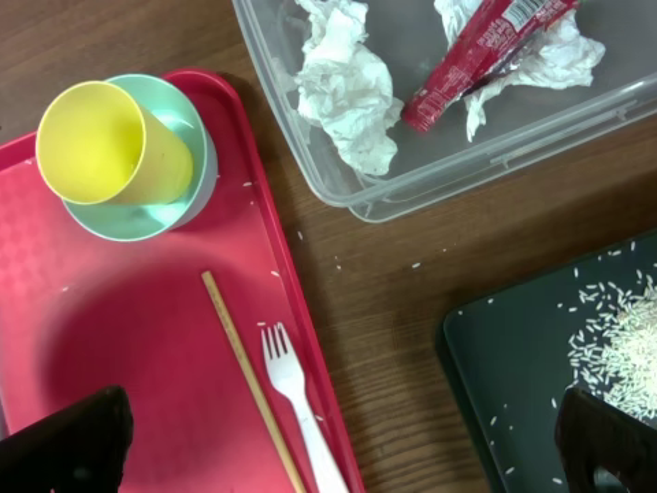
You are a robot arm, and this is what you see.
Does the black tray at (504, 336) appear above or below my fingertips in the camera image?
Above.

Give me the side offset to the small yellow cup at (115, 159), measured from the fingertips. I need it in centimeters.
Left 16.3 cm.

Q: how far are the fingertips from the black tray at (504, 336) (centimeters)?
24.7 cm.

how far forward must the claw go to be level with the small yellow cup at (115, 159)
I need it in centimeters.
23.7 cm.

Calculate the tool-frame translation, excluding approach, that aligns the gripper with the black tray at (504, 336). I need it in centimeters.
Right 11.2 cm; down 11.7 cm.

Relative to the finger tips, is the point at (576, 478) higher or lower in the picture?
Lower.

